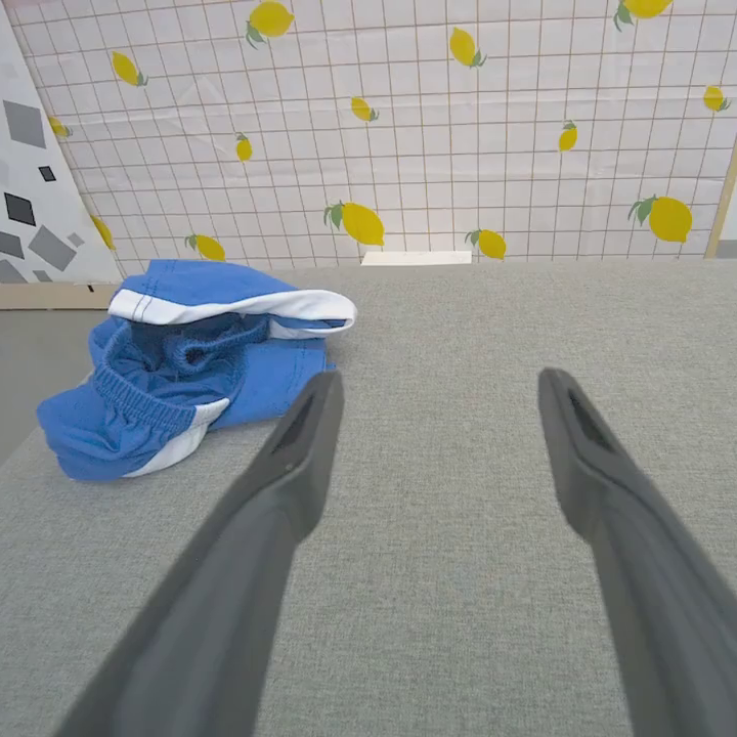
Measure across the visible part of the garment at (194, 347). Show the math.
Physical size ≈ 17.6 cm
Edge pixels: (39, 419), (321, 290)
Size in pixels = √((321 − 39)² + (419 − 290)²) = 310 px
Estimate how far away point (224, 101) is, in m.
0.87
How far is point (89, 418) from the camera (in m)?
0.28
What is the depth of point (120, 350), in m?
0.29
